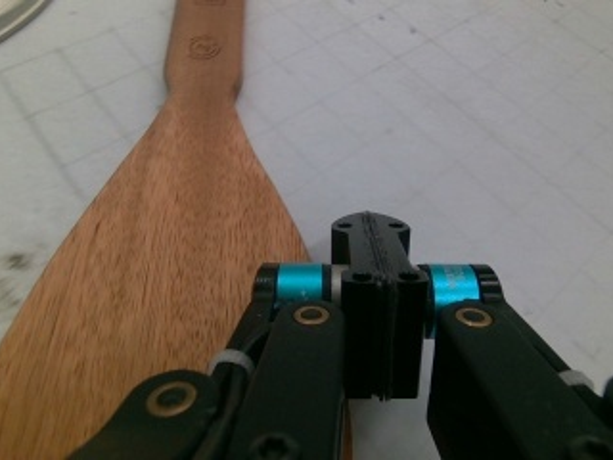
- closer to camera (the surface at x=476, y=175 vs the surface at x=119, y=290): The surface at x=119, y=290
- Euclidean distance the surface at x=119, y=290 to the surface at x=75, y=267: 0.5 inches
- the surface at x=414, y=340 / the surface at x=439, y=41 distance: 5.5 inches
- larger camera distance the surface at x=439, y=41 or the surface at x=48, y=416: The surface at x=439, y=41
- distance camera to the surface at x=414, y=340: 2.8 inches
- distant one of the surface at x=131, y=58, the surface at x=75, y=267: The surface at x=131, y=58
